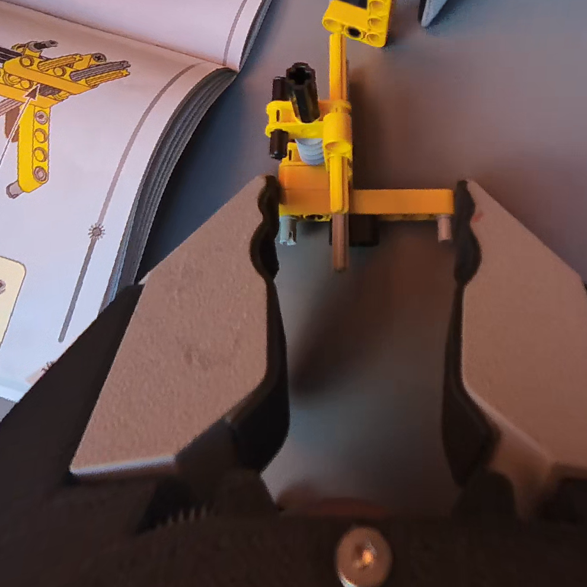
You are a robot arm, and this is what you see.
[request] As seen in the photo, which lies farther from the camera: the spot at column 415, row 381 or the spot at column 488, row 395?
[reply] The spot at column 415, row 381
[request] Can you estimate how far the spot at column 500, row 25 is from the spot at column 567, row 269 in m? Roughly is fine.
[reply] Around 0.12 metres
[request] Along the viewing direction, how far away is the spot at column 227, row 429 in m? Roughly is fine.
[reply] Around 0.07 metres
